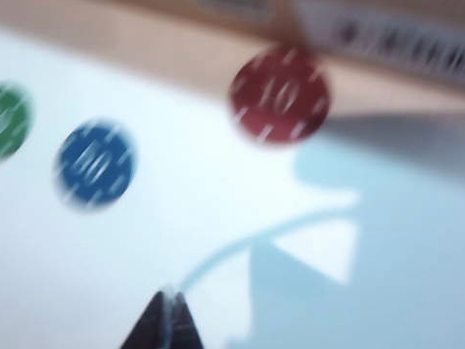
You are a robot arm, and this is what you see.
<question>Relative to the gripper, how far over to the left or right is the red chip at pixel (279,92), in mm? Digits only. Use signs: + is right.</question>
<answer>33</answer>
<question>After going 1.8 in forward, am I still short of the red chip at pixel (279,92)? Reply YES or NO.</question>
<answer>YES</answer>
